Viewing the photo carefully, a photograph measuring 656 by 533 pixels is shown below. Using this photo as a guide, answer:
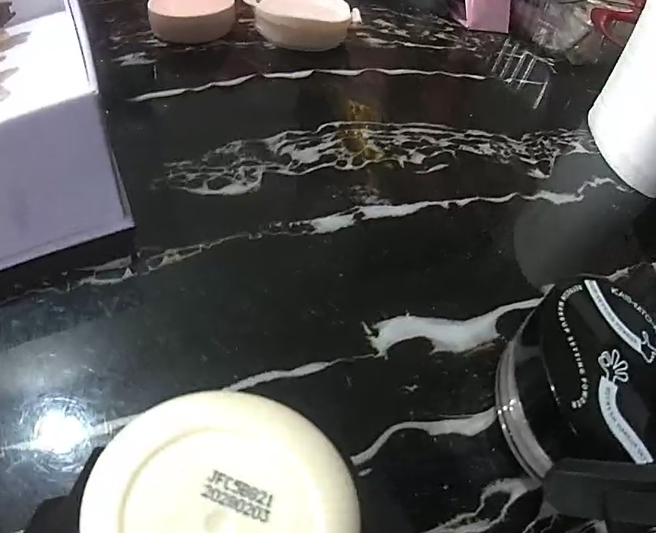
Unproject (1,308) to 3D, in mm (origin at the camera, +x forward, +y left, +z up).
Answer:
(129, 110, -12)

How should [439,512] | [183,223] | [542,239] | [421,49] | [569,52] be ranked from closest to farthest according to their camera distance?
[439,512]
[183,223]
[542,239]
[421,49]
[569,52]

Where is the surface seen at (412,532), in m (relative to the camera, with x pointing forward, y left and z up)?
(0.082, -0.020, -0.053)

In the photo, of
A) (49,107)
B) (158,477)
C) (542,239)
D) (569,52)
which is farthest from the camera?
(569,52)

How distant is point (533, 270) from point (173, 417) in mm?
165

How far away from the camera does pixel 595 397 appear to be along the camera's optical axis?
0.114 m

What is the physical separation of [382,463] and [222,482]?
0.070m

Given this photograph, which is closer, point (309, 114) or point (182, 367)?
point (182, 367)

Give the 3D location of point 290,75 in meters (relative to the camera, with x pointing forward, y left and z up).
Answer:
(0.231, 0.015, 0.102)

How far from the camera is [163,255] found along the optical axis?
15.4cm

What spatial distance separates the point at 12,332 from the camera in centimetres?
12.5

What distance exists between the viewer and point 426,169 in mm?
208

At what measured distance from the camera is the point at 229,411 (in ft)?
0.271

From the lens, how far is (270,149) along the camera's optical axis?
194 mm

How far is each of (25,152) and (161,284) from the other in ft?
0.207

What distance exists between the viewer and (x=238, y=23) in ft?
0.850

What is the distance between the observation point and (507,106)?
265 millimetres

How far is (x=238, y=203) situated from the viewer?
0.173 metres

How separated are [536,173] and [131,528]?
0.242 m

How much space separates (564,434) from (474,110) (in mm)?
195

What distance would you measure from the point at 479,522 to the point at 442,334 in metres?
0.065

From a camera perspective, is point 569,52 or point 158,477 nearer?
point 158,477

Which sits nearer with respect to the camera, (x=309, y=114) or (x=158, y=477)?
(x=158, y=477)
